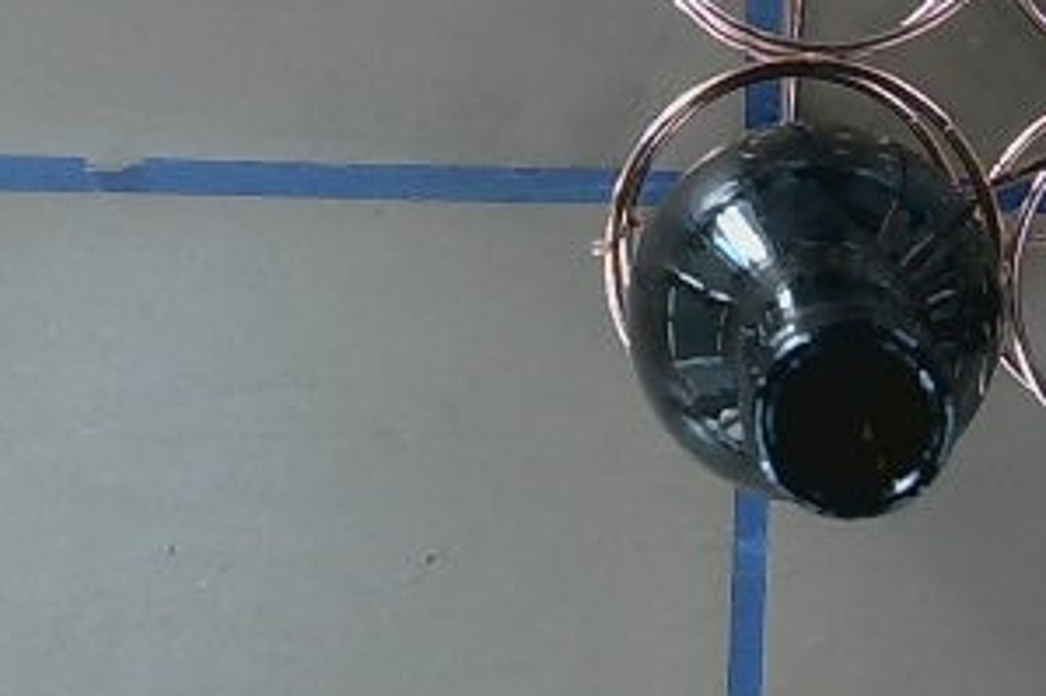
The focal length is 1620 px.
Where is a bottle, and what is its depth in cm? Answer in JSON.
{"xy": [813, 320], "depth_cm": 21.0}
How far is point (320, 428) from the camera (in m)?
0.465
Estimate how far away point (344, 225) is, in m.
0.457
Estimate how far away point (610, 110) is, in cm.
45.3
